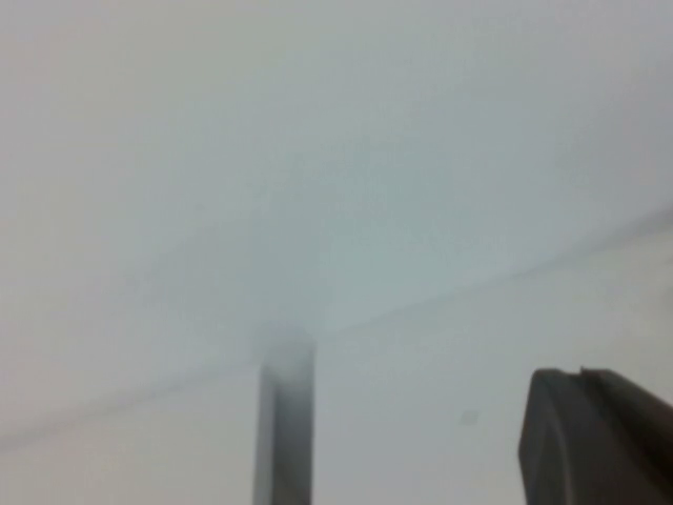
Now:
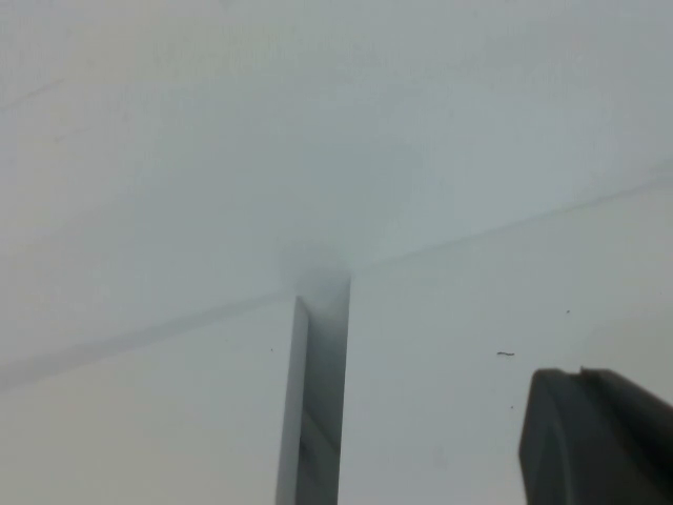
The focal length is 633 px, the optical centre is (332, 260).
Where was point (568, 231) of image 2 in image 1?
[541, 266]
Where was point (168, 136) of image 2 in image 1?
[146, 182]
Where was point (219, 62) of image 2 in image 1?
[195, 110]
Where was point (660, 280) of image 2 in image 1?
[632, 313]
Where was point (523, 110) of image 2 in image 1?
[493, 151]
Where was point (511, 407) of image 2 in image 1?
[492, 444]
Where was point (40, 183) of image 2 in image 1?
[18, 231]
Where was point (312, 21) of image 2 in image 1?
[286, 70]
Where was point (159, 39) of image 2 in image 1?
[135, 89]
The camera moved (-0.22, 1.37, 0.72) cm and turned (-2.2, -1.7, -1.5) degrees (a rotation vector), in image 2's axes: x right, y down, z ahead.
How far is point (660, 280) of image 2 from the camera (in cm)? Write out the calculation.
In image 1: (632, 313)
Lens distortion: small
Without the rotation = (632, 313) rotated by (2.2, 1.7, 1.5) degrees = (653, 297)
Disparity in y = 297 - 280 = 17 px
Pixels from centre = 297 - 260 = 37 px
Depth = (focal length · move down - pixels from centre · move ahead) / disparity = (633 · 1.37 - 37 · 0.72) / 17 = (867.21 - 26.64) / 17 = 840.57 / 17 = 49.4 cm
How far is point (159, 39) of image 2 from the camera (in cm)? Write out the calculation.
In image 1: (135, 89)
Lens distortion: small
Without the rotation = (135, 89) rotated by (2.2, 1.7, 1.5) degrees = (158, 59)
Disparity in y = 59 - 39 = 20 px
Pixels from centre = 59 - 260 = -201 px
Depth = (focal length · move down - pixels from centre · move ahead) / disparity = (633 · 1.37 - (-201) · 0.72) / 20 = (867.21 - (-144.72)) / 20 = 1011.93 / 20 = 50.6 cm
